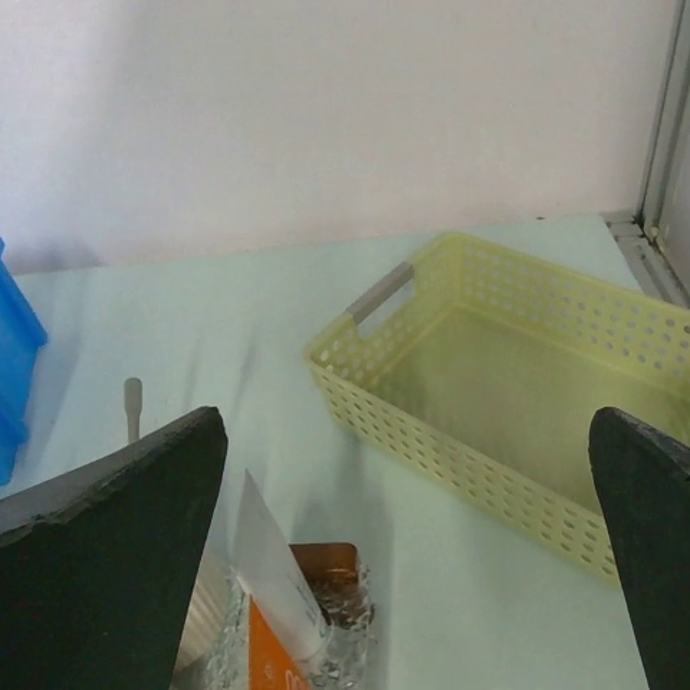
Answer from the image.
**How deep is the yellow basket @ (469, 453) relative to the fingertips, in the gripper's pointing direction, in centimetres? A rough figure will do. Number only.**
12

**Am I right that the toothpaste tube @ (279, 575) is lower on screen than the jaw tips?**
yes

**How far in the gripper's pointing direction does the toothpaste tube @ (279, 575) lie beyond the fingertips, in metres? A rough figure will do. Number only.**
0.02

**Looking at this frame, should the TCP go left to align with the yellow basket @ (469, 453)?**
no

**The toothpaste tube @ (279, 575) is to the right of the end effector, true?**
no

